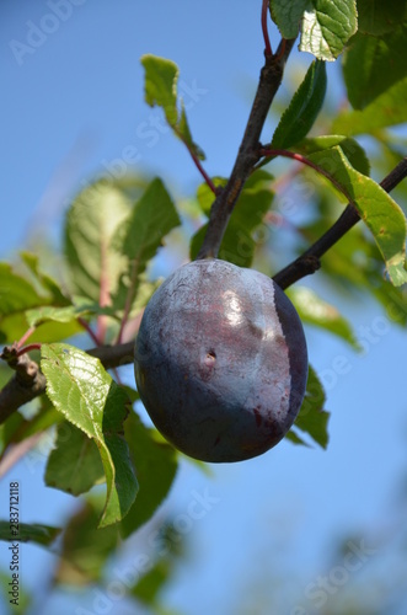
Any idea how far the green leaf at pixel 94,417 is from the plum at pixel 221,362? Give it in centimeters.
3.5 cm.
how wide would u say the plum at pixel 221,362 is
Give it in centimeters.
3.9 cm.
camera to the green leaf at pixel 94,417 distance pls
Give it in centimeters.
27.7 cm.
